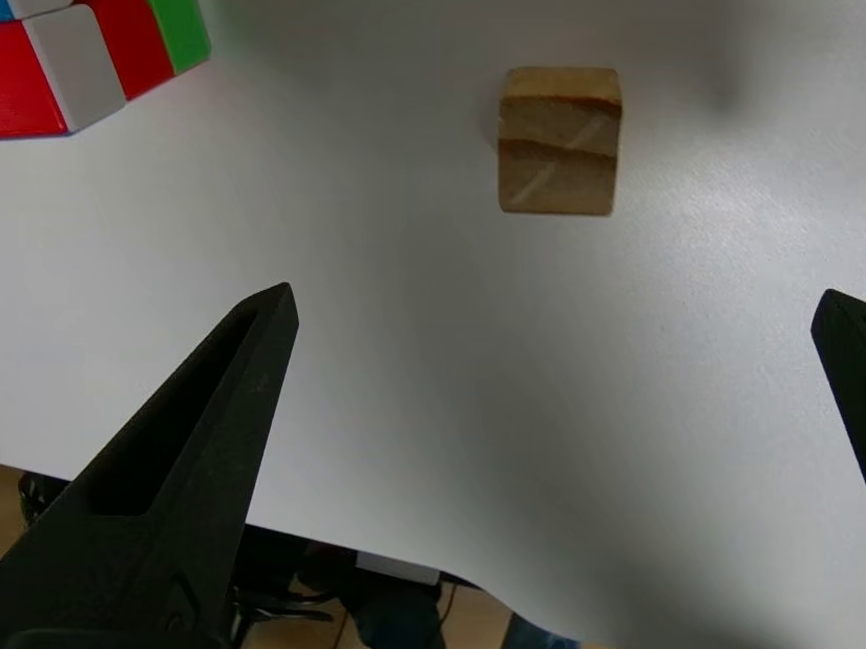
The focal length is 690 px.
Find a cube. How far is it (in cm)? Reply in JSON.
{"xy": [560, 144], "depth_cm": 13.4}
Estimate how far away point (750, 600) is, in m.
0.252
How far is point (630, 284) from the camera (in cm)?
18.7
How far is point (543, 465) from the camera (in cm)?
22.5
